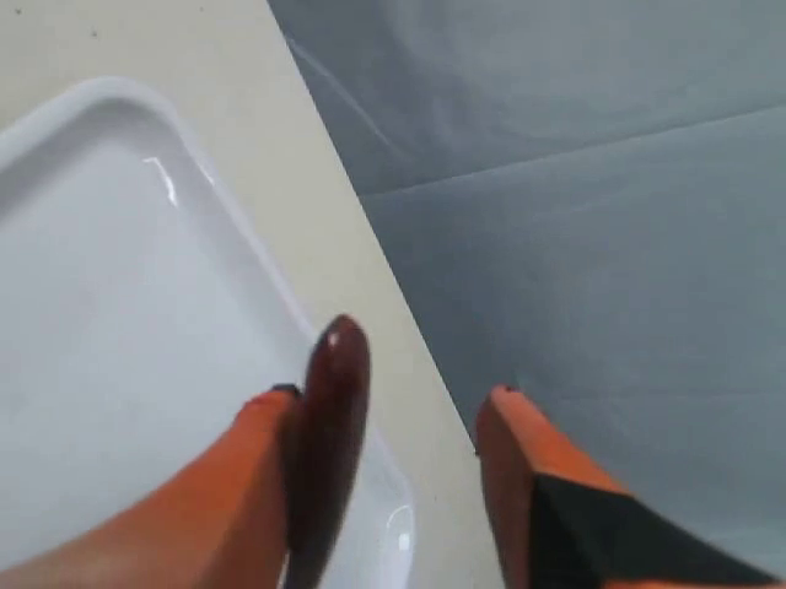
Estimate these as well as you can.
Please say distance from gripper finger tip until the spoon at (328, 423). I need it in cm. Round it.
2
